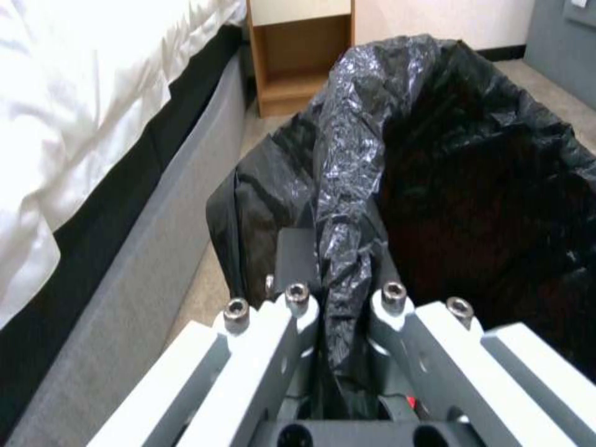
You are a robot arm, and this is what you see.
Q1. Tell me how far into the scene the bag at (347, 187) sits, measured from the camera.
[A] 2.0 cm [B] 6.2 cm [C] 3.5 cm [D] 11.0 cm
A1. D

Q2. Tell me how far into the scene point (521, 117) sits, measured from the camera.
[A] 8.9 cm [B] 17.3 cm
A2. B

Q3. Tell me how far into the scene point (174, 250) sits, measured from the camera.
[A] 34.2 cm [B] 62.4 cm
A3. B

